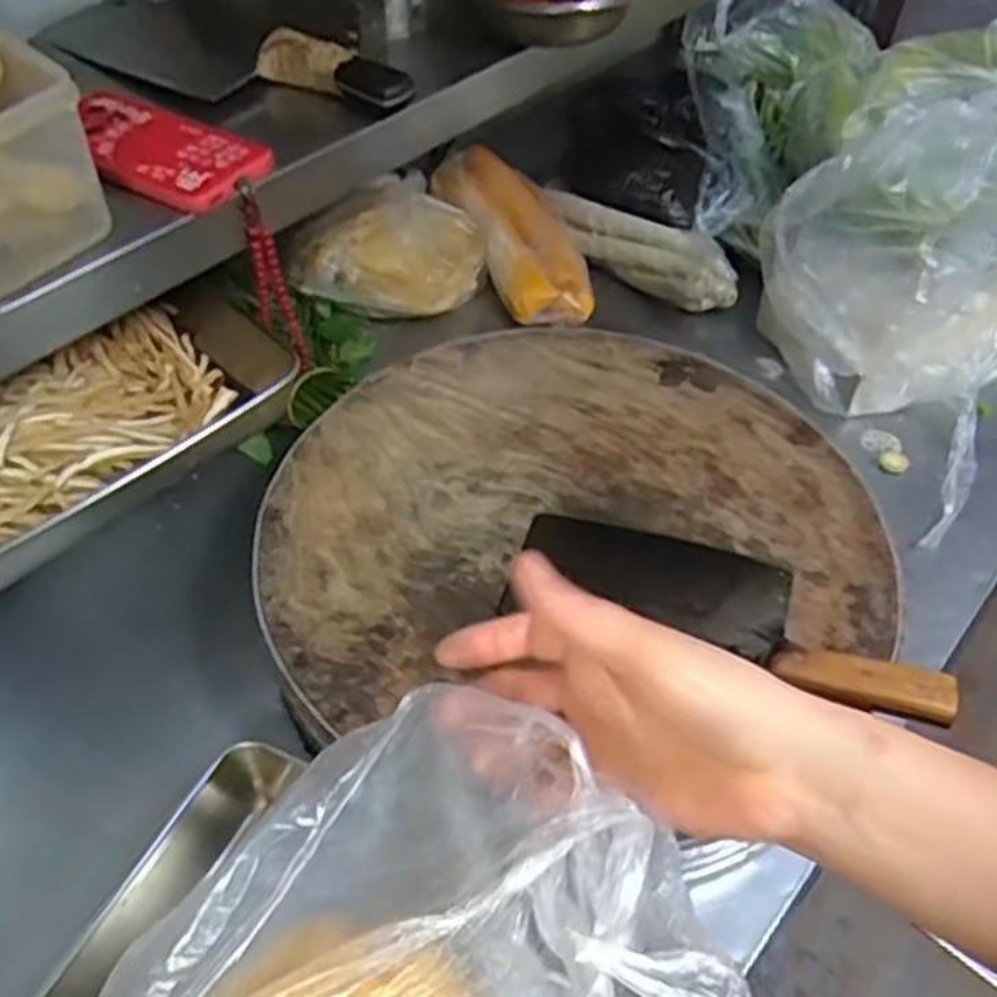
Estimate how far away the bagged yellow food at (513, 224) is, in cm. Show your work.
Opposite edges: (461, 151), (572, 324)
Real size ≈ 22.8 cm
Apparent size = √((572 - 461)² + (324 - 151)²) = 206 px
Focal length ≈ 940 px
Depth = focal length · real size / apparent size = 940 · 22.8 / 206 = 104.0 cm
